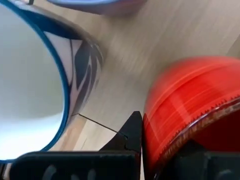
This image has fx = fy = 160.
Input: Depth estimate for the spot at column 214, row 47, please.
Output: 15.5 cm
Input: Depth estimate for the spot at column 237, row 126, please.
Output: 10.8 cm
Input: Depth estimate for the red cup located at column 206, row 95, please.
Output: 6.6 cm
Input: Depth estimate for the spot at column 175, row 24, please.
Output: 15.4 cm
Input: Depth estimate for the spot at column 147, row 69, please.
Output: 17.0 cm
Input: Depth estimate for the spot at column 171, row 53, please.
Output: 16.2 cm
